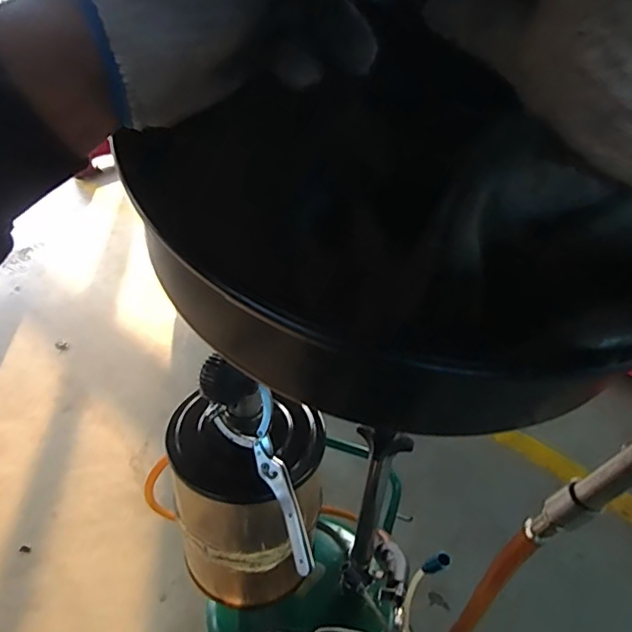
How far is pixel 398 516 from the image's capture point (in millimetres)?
1169

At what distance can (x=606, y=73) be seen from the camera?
0.547 ft

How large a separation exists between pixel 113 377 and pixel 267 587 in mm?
2021

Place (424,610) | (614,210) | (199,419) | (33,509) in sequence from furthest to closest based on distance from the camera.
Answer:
(33,509) > (424,610) > (199,419) > (614,210)

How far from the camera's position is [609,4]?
15.9cm

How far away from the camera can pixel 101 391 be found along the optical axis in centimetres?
262.1

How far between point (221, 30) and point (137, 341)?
269.4 cm

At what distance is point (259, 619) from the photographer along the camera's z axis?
1037 millimetres

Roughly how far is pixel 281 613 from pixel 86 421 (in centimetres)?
151.7

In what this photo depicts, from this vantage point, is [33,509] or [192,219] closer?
[192,219]

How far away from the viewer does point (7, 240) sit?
0.273 m

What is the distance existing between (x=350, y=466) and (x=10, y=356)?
2.073 meters

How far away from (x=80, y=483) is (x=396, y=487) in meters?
1.444

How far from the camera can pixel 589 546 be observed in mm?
2042

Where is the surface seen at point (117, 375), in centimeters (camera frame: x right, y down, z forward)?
(-99.4, 29.8, 266.3)

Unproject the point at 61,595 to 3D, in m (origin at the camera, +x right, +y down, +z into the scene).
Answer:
(-0.870, 0.956, 1.782)

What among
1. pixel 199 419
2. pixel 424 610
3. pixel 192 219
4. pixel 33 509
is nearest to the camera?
pixel 192 219

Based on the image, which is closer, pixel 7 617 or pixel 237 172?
pixel 237 172

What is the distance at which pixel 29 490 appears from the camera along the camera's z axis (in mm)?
2087

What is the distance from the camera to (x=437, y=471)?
1.153 meters

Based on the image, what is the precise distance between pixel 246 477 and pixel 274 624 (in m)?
0.474

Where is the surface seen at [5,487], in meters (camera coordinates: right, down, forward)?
(-1.343, 0.742, 2.254)

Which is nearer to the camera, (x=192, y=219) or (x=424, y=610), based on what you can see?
(x=192, y=219)
